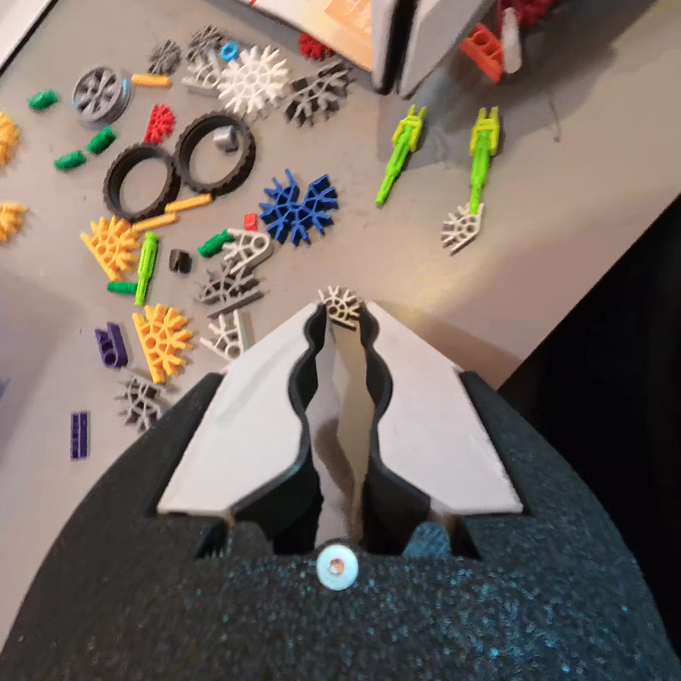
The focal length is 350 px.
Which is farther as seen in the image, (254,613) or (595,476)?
(595,476)

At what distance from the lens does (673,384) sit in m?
0.13

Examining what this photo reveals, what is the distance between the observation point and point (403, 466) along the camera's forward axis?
70 millimetres

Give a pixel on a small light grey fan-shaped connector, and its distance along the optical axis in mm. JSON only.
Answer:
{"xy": [340, 308], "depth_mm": 155}

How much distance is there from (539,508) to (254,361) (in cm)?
7.5

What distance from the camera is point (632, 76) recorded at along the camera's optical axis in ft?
0.47

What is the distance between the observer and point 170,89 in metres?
0.20

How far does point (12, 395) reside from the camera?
19.3cm

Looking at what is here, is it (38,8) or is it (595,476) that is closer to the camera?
(595,476)

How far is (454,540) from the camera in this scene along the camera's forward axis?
0.201 feet

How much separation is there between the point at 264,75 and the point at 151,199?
0.286 ft

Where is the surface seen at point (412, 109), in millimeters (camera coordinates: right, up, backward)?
(33, 104, -159)

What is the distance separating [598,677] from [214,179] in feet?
0.69

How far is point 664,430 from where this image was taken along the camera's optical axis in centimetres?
12.7

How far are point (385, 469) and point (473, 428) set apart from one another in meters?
0.02

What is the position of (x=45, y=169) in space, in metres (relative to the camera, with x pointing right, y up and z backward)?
(-0.177, 0.102, -0.216)

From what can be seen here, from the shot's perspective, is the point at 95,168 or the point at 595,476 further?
the point at 95,168

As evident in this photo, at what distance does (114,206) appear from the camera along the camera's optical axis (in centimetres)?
18.9

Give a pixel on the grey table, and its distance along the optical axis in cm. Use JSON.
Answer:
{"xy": [402, 268], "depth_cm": 15.3}
